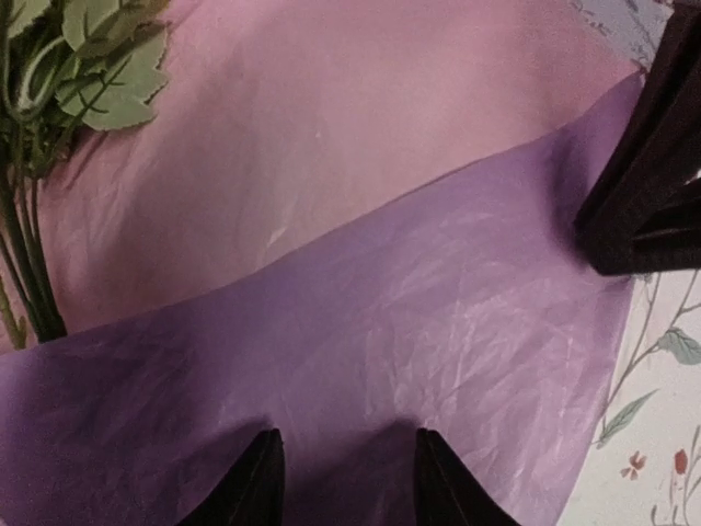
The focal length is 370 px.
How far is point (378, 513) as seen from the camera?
9.2 cm

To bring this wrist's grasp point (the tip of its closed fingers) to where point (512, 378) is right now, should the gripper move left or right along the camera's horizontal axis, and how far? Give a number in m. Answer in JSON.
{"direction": "right", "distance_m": 0.049}

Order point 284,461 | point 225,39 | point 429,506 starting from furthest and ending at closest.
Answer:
point 225,39 → point 284,461 → point 429,506

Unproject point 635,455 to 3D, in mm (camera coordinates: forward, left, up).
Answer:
(89, -98, -67)

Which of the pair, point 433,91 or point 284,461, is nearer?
point 284,461

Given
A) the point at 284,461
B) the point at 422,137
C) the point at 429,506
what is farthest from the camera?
the point at 422,137

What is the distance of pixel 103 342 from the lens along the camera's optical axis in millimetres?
108

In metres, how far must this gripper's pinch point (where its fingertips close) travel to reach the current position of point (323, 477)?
0.015

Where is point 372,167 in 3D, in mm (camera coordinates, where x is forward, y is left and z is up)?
(119, -8, 30)

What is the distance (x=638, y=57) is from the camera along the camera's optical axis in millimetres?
126

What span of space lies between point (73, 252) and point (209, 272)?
0.065m

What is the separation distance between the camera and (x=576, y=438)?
0.093 metres

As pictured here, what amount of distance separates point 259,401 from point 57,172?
13.7 cm

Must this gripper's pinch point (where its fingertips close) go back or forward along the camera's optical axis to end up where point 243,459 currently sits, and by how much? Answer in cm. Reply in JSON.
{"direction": "back", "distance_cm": 1.9}

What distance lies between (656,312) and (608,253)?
37 millimetres

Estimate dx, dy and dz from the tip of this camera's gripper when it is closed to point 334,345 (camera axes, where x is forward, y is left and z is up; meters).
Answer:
(0.013, 0.004, 0.026)

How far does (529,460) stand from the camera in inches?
3.67

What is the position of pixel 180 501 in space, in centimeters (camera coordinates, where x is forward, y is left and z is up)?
(9.1, 5.2, -7.5)

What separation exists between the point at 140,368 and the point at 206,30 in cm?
14.7

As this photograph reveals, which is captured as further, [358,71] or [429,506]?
[358,71]

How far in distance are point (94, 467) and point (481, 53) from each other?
0.686 ft

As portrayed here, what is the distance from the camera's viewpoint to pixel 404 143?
0.121 meters

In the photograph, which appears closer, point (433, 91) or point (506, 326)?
point (506, 326)

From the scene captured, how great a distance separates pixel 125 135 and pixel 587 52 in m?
0.206

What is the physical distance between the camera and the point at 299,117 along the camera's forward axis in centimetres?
12.6

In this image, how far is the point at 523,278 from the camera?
107 millimetres

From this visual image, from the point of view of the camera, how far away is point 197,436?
0.319ft
